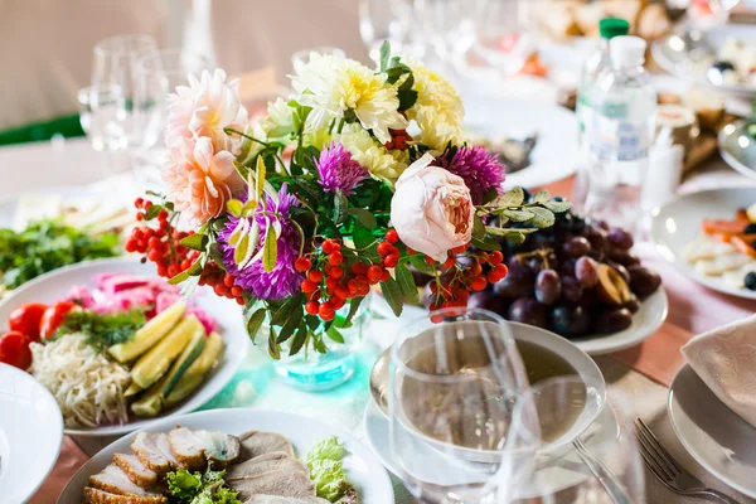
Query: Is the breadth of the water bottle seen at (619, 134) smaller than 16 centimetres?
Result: yes
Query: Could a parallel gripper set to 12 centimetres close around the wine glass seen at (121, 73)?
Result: yes
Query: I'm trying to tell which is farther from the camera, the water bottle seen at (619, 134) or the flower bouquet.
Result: the water bottle
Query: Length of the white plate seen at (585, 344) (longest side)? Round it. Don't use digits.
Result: twenty-seven centimetres
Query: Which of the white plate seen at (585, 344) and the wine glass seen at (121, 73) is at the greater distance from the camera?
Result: the wine glass
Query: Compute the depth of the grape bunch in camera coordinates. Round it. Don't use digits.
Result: one hundred six centimetres
